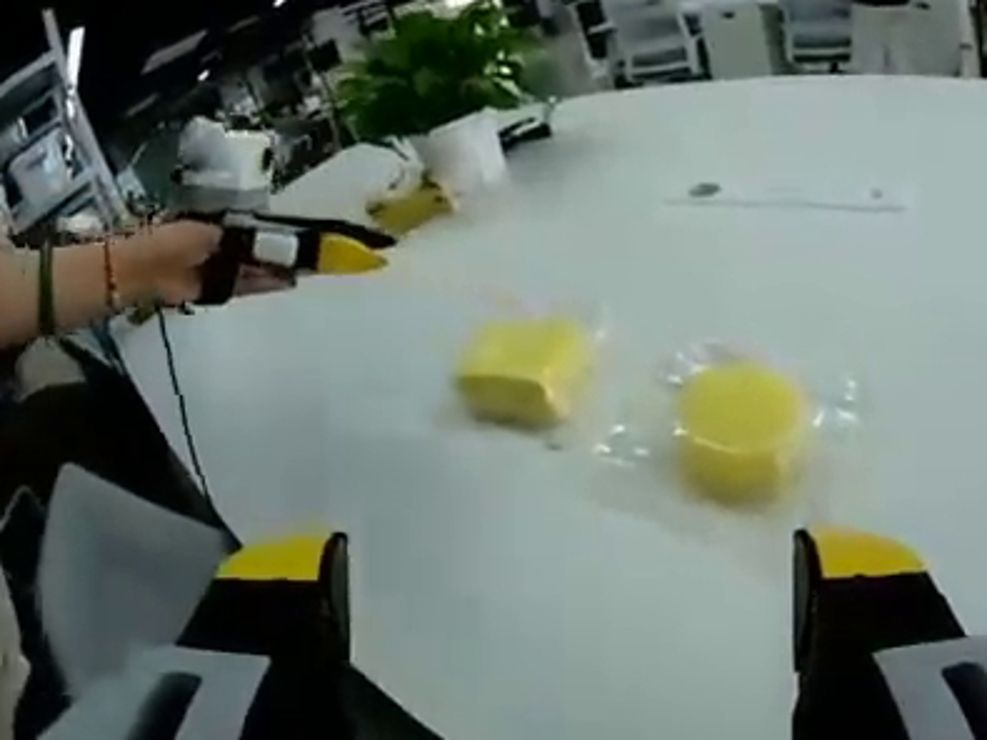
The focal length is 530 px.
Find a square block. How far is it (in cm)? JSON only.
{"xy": [523, 368], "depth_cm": 37.7}
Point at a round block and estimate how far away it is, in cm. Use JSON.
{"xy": [740, 428], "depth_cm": 27.9}
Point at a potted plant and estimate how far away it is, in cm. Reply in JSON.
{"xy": [438, 78], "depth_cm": 75.2}
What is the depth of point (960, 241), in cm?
39.5
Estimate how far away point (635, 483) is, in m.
0.32
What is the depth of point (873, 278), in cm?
39.9
